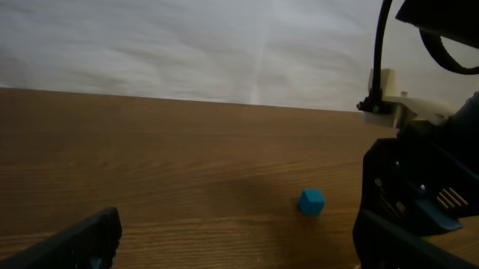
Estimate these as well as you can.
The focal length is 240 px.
Determine if the end effector, advanced 300 millimetres along its pointing direction, would still be short of the blue cube. Write 1 for yes and 0 for no.
0
Where is the blue cube left-right relative to the gripper fingers, and how far? Answer in millimetres. Say it as you would aloud.
right by ninety-eight millimetres
